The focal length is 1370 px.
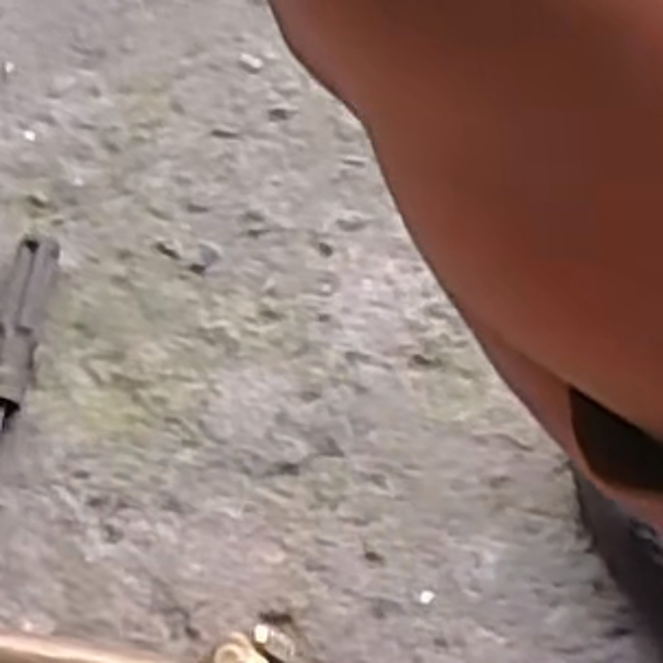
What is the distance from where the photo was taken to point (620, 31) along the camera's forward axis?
0.266 m

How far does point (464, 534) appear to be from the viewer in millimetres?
634

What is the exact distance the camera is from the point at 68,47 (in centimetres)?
77.3

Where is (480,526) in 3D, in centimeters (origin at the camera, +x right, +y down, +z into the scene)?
(6.8, 8.9, 63.5)

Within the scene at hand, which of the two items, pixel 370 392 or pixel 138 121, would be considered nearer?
pixel 370 392

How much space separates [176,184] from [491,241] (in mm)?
445

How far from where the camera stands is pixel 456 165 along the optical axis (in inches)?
11.50

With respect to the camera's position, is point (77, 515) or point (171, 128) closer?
point (77, 515)

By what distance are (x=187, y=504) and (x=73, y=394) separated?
0.085m

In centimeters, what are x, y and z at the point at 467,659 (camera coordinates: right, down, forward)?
(6.0, 14.4, 60.9)

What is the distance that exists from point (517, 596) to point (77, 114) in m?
0.350

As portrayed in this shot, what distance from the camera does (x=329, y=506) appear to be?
2.115 ft

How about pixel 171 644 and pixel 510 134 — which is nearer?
pixel 510 134

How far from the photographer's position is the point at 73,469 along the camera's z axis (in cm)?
65.8

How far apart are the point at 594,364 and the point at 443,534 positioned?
332mm

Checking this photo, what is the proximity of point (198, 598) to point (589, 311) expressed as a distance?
0.366 m

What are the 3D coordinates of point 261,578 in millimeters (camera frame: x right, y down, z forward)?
(-32, 112, 629)

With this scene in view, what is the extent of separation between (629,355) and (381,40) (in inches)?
3.56

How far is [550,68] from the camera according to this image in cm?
27.1

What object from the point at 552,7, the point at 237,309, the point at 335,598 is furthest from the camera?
the point at 237,309

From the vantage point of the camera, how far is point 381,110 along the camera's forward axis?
296mm

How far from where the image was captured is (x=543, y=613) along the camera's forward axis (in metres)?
0.617

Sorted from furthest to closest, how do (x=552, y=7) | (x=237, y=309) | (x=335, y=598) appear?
1. (x=237, y=309)
2. (x=335, y=598)
3. (x=552, y=7)
